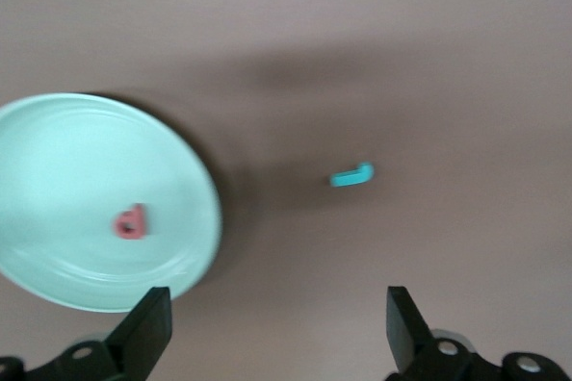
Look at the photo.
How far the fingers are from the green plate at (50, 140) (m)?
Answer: 0.239
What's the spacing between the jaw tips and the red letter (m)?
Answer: 0.211
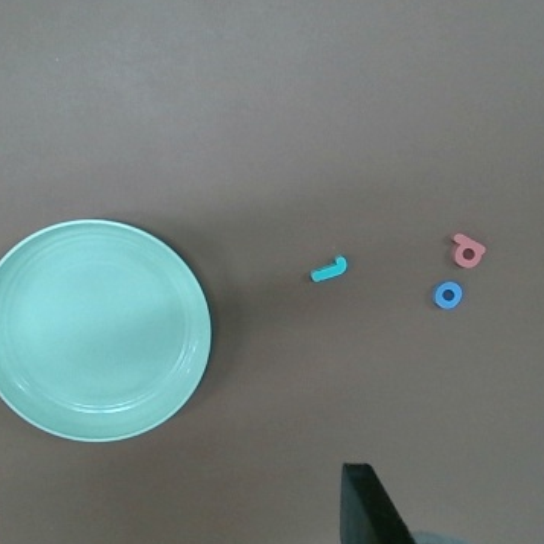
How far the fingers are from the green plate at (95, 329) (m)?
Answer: 0.367
